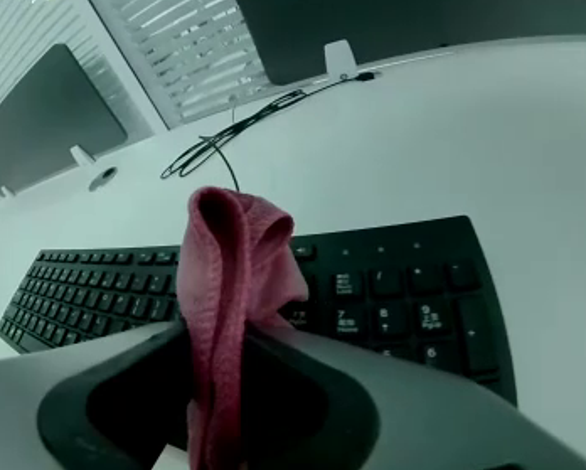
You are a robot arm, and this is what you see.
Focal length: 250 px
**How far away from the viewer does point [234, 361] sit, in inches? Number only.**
3.8

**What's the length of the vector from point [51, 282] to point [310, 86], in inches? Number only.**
16.8

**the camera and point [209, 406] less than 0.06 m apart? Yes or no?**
no

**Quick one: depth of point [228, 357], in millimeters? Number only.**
95

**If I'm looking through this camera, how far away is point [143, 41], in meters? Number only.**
0.298

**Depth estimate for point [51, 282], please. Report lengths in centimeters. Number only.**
19.3

